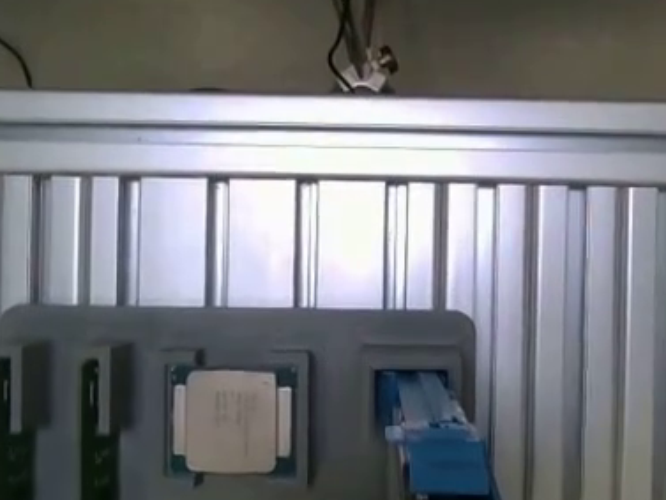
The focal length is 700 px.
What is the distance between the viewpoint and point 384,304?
11.95 inches

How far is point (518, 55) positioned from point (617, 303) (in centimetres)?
93.6

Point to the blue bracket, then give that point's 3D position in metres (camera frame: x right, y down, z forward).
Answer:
[444,479], at (0.023, 0.047, 0.140)

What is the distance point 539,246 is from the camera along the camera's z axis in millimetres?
299

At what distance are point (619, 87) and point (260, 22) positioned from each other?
0.610 metres

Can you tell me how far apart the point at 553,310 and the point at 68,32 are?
44.52 inches

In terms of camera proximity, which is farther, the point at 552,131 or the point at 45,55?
the point at 45,55

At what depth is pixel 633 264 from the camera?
0.965 ft

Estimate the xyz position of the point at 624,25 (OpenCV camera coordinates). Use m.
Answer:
(0.490, -0.377, 1.131)

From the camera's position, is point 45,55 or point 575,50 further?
point 45,55

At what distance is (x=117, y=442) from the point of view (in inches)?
11.79

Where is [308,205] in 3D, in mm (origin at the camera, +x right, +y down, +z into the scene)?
(-10, -19, 309)

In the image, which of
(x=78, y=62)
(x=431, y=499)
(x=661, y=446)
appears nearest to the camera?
(x=431, y=499)

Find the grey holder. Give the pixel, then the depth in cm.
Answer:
(242, 338), 29.8 cm

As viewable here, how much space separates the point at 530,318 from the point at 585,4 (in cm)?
100.8

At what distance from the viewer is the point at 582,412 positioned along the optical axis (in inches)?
11.55

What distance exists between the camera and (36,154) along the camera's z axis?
31.9 centimetres

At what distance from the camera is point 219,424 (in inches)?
11.16

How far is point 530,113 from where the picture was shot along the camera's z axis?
11.81 inches
